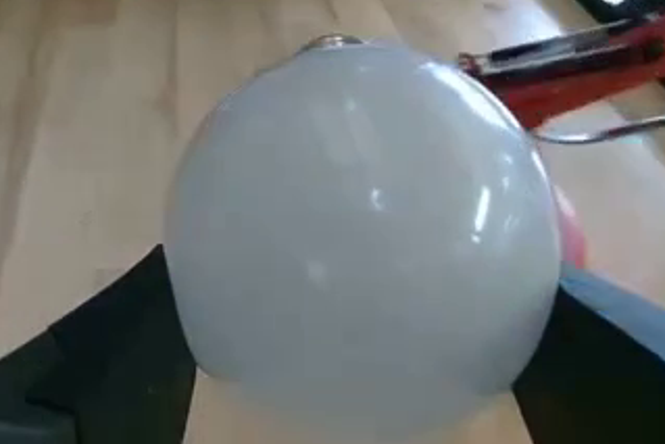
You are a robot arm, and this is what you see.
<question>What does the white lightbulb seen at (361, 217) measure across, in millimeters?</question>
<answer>50 millimeters</answer>
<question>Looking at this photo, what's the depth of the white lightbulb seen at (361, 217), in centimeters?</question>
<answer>7.8 centimeters</answer>
